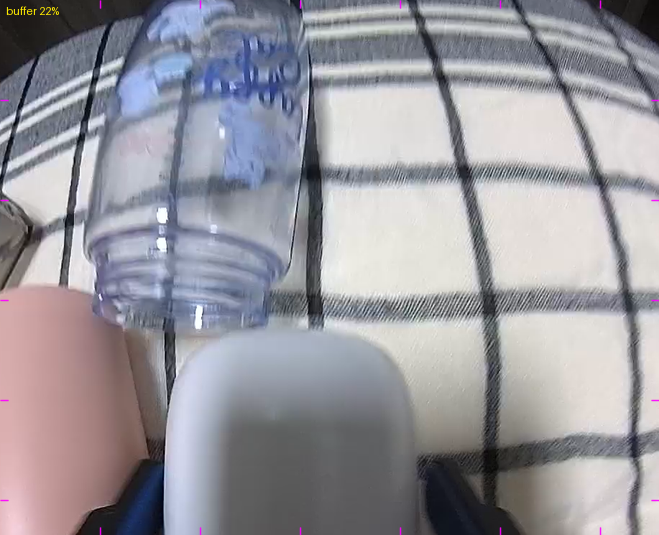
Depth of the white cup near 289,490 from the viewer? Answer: 3.0in
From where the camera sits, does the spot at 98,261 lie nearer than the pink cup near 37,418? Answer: nope
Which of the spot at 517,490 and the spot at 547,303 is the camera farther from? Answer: the spot at 547,303
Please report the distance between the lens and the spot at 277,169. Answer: 4.9in
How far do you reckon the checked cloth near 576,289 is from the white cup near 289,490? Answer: 5.1in
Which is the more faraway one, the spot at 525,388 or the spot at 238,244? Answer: the spot at 525,388
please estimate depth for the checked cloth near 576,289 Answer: 5.8in
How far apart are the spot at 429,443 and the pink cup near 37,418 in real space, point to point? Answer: 4.7in
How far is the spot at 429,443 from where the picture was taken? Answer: 5.3in
